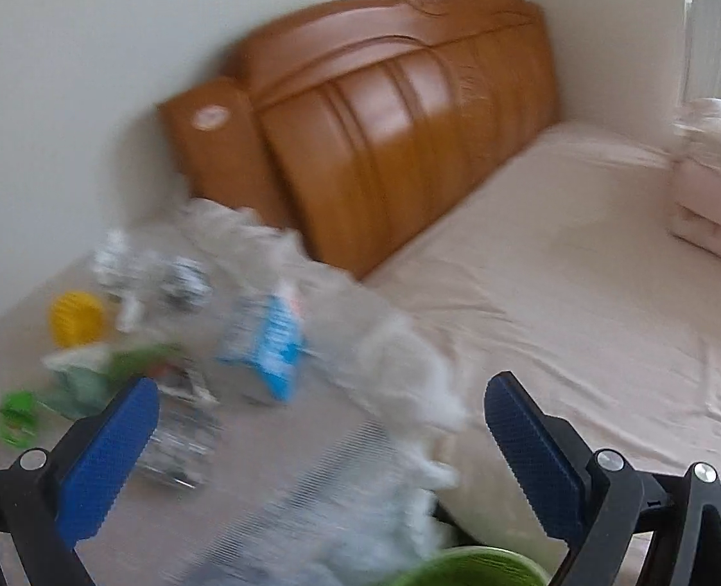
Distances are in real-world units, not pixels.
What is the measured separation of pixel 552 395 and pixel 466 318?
0.237m

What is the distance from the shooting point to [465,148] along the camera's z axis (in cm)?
99.2

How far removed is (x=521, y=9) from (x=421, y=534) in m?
1.552

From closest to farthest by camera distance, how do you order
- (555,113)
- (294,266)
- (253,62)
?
1. (294,266)
2. (253,62)
3. (555,113)

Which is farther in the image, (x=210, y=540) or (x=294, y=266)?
(x=294, y=266)

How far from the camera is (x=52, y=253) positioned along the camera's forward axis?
555mm

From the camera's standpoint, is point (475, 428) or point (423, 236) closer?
point (475, 428)

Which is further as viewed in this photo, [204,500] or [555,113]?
[555,113]

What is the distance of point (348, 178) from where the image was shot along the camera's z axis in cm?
75.8

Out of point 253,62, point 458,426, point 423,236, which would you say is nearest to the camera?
point 458,426

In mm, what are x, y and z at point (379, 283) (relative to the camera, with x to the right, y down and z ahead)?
(43, -20, 878)

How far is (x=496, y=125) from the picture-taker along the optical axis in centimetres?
106.0

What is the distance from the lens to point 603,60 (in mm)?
1159

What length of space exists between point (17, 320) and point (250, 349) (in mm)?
526

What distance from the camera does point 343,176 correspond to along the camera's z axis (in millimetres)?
748

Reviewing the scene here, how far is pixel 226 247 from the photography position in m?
0.522

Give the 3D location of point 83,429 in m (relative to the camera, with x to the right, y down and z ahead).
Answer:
(-0.064, 0.034, 0.073)

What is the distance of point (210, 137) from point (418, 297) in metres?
0.520

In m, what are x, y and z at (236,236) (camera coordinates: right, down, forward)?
(-0.173, -0.078, 0.531)

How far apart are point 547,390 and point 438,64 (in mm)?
782

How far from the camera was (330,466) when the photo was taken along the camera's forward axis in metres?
0.306

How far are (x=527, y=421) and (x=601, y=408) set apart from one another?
0.662 metres

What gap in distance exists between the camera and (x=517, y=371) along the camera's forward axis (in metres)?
0.679
